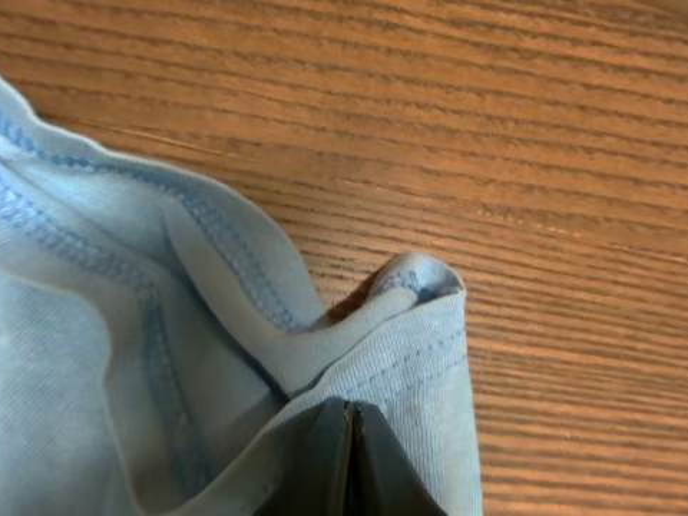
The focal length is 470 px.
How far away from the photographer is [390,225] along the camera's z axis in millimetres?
119

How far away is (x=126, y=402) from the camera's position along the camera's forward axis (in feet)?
0.340

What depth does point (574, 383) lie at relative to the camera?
12.0 cm

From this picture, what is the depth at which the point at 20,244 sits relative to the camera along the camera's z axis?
103 millimetres

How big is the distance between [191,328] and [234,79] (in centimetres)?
6.2

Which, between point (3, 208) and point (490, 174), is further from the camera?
point (490, 174)

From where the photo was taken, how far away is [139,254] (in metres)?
0.108

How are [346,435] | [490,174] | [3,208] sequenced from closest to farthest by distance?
[346,435] < [3,208] < [490,174]

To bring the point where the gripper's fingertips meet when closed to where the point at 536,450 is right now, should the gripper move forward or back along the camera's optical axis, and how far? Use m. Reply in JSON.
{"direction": "forward", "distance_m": 0.020}

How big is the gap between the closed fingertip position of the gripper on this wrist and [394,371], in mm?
18

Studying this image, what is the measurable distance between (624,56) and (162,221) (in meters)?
0.144

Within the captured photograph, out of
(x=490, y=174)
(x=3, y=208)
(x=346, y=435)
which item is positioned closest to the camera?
(x=346, y=435)

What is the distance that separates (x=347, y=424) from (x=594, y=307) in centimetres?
8.2

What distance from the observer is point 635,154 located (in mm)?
136

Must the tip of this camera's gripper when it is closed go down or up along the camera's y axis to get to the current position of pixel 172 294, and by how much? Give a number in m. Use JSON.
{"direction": "up", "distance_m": 0.025}

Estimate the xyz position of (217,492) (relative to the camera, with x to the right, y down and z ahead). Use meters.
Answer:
(-0.028, 0.051, 0.101)

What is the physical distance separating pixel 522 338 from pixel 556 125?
2.47 inches

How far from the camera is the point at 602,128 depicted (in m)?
0.136

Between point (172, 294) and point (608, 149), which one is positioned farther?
point (608, 149)

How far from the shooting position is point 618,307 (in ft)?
0.415

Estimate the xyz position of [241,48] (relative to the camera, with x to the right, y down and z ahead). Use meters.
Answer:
(-0.026, -0.054, 0.119)

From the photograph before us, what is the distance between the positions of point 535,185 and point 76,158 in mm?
116

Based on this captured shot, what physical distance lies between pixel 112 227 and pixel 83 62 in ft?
0.134

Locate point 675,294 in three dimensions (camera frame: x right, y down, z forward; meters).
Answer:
(0.096, 0.011, 0.131)

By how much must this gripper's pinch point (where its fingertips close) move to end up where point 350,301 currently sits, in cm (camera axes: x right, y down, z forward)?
(0.0, -2.3, 1.9)

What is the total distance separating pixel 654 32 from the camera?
146 mm

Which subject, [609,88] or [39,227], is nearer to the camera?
[39,227]
